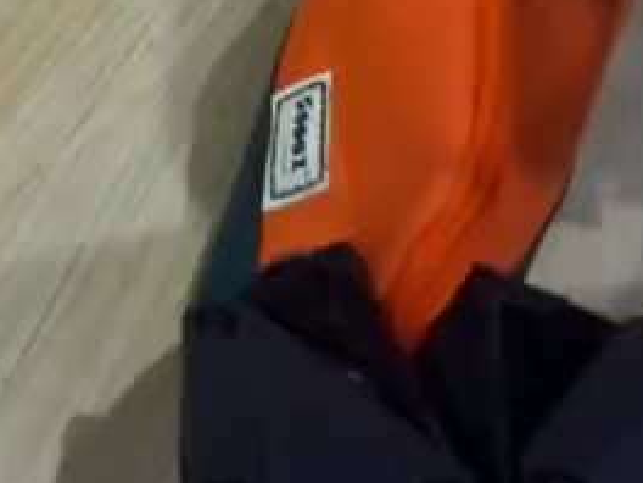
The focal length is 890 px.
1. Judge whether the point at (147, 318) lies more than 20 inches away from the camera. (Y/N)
N
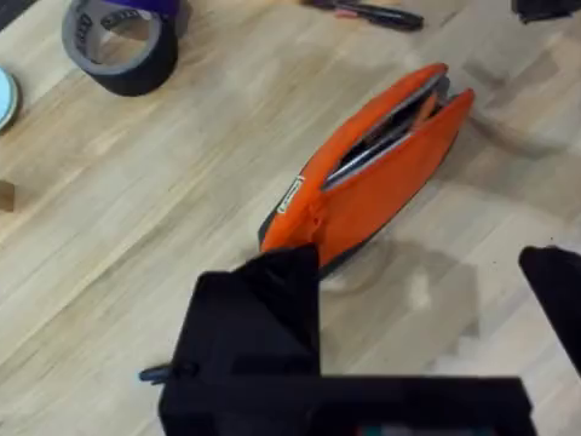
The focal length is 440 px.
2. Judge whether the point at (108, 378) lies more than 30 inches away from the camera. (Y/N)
N
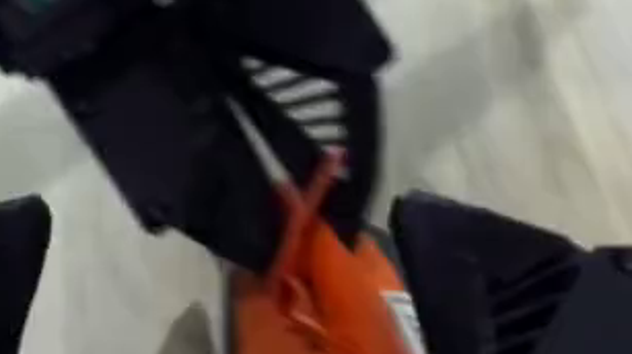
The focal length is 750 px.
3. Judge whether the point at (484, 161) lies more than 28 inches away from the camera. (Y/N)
N
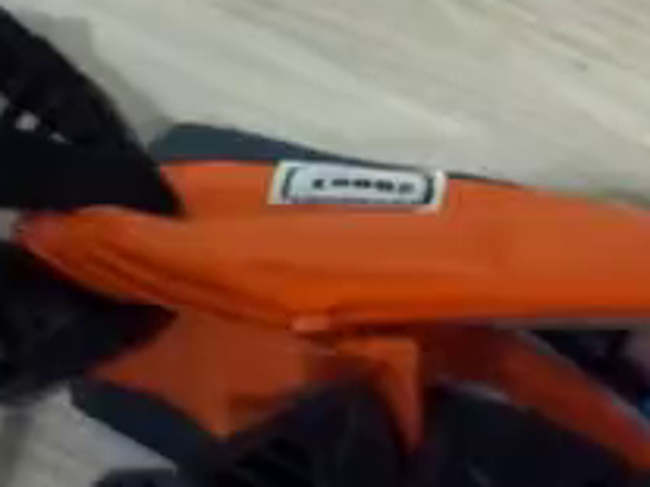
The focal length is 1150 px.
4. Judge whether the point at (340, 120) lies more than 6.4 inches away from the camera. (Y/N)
Y
